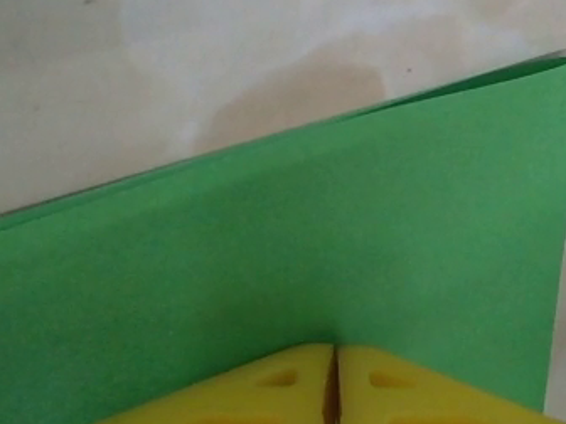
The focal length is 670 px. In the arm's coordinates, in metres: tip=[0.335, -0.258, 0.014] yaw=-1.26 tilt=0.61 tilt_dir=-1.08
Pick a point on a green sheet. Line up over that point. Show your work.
Green sheet: pixel (398, 226)
Spot straight below the gripper: (331, 376)
Gap right in the image ≈ 0.009 m
Gap up in the image ≈ 0.022 m
Image right, in the arm's axes = (cos(yaw), sin(yaw)) = (cos(-1.26), sin(-1.26)) = (0.306, -0.952)
Image up, in the arm's axes = (-sin(yaw), cos(yaw)) = (0.952, 0.306)
Move = gap right × image right + gap up × image up = 0.009 × (0.306, -0.952) + 0.022 × (0.952, 0.306) = (0.024, -0.002) m
Goal = tip + move = (0.335, -0.258) + (0.024, -0.002) = (0.359, -0.260) m
Distance to move = √(0.024² + (-0.002)²) = 0.024 m
Lined up before moving (within 0.02 m)? 0.024 ≥ 0.02, so no
